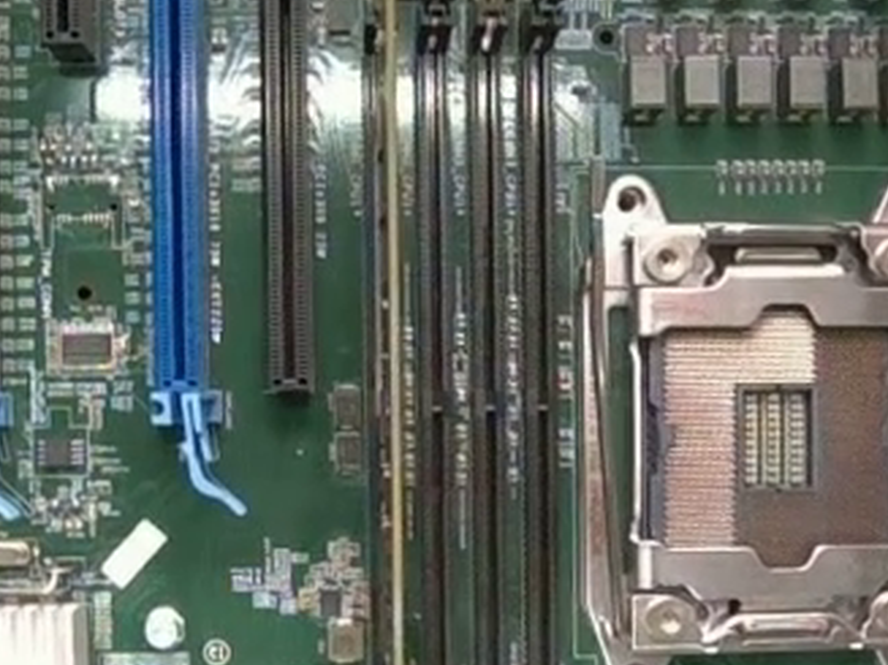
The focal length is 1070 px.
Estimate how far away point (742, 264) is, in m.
0.21
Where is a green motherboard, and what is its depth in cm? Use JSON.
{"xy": [232, 555], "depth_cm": 21.0}
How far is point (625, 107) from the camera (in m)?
0.21
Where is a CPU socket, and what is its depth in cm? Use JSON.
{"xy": [775, 430], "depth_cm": 21.2}
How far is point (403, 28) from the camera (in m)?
0.21
